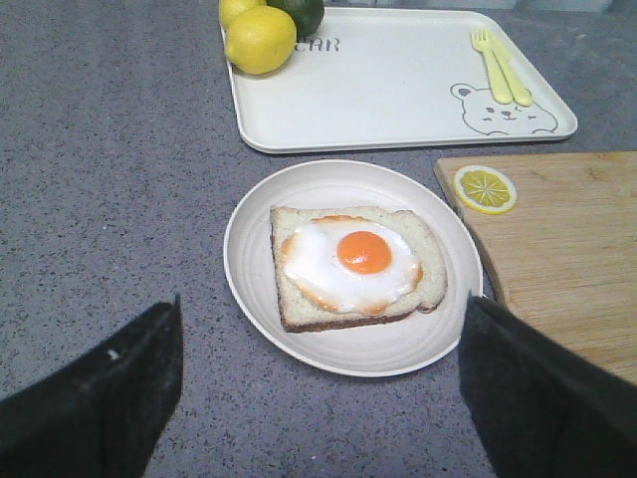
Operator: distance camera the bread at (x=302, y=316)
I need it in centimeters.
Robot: 34.1 cm
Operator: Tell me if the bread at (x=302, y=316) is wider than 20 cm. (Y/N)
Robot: N
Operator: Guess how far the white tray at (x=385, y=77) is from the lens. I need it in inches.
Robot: 22.7 in
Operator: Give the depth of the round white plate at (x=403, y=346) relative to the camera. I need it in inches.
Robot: 13.8 in
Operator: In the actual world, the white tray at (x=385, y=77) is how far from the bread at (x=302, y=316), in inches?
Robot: 13.5 in
